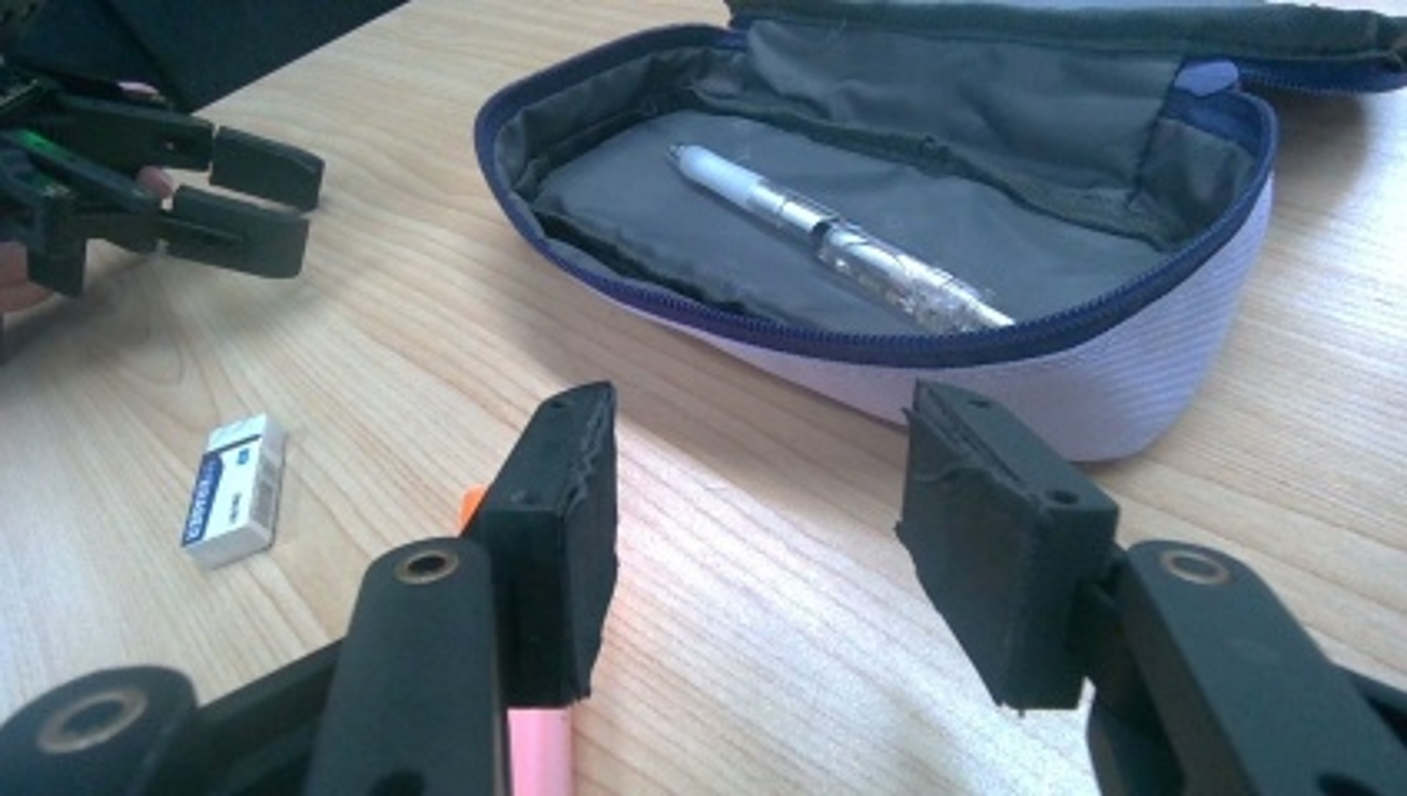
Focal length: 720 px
- the pencil case at (1063,399) z distance from camera (centimetres): 14.0
- the eraser at (233,489)–the highlighter at (539,754) distance (centimetres): 12.2
- estimated width of the eraser at (233,489) (centimetres): 2.0
- nearer the camera, the highlighter at (539,754) or the eraser at (233,489): highlighter
